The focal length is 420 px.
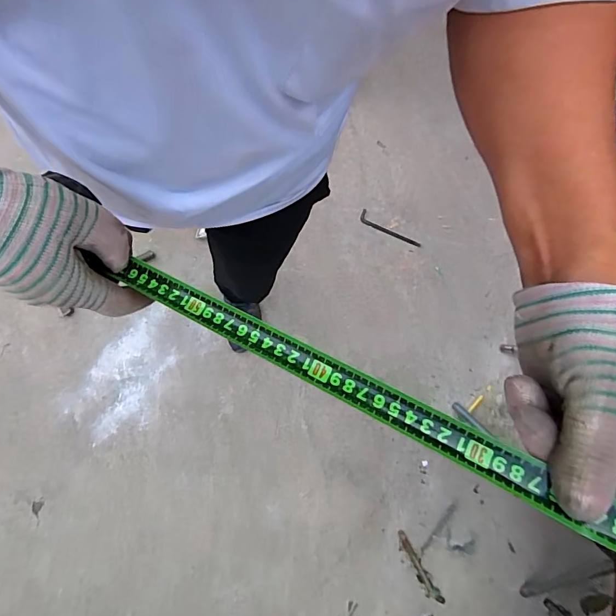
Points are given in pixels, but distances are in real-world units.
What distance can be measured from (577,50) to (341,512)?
1255 millimetres

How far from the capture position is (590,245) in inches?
10.04

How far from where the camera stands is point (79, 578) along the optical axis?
3.778 ft

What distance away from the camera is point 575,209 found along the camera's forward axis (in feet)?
0.857

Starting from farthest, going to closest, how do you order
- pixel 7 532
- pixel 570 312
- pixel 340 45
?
pixel 7 532
pixel 570 312
pixel 340 45

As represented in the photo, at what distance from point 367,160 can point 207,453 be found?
1.071 meters

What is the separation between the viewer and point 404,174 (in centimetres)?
145.2

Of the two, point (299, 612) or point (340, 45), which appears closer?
point (340, 45)

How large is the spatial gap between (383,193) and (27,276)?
1310 mm

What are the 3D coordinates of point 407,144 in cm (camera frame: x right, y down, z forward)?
(34.9, -58.1, 148.1)

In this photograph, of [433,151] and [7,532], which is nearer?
[7,532]

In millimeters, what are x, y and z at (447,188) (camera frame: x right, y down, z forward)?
(475, -418, 1462)

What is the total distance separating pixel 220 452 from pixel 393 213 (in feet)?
3.035

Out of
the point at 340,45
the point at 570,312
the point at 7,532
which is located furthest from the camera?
the point at 7,532

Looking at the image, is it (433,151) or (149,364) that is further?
(433,151)

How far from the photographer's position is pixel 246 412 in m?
1.261

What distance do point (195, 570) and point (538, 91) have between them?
134.7 centimetres

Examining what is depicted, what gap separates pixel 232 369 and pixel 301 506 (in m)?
0.437

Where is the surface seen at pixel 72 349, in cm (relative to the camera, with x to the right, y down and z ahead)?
(-68.8, 11.7, 119.6)

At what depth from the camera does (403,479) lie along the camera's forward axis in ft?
4.354

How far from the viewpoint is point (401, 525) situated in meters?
1.301

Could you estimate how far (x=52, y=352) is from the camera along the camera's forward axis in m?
1.182

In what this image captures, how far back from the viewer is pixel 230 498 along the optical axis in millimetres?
1233
